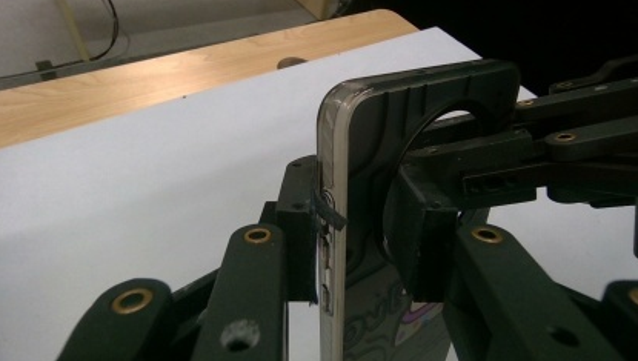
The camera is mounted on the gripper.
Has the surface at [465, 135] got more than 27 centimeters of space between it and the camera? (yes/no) No
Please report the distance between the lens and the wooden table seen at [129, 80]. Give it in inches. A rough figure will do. Around 14 inches
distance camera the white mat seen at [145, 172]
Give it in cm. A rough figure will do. Around 27 centimeters
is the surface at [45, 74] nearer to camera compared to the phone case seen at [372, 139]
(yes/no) No
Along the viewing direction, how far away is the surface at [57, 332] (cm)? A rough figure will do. Around 19 centimeters
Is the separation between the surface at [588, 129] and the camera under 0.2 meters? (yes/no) Yes
